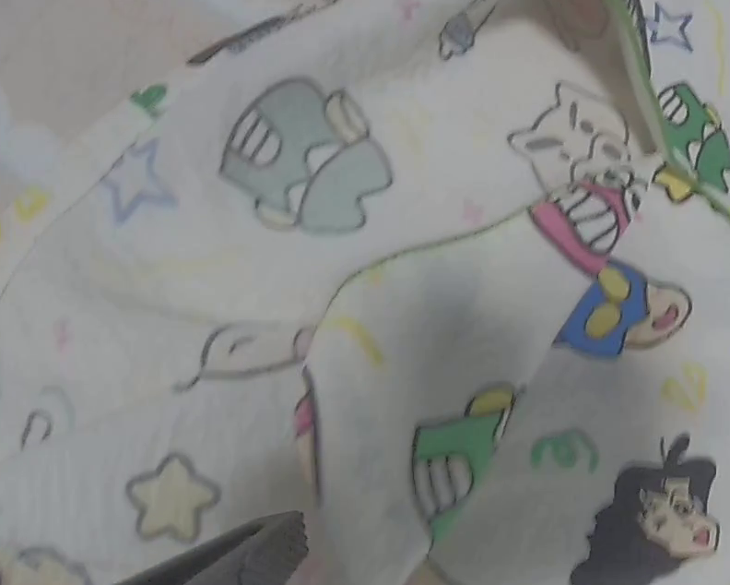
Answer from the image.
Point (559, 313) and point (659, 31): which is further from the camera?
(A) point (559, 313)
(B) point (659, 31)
B
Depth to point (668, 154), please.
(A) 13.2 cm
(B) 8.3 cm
A
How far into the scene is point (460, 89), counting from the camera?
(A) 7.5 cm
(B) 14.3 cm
B
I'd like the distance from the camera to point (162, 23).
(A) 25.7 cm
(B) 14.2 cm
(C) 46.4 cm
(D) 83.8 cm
B
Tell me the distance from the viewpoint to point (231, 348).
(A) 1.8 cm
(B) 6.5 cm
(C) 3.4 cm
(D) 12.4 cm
D
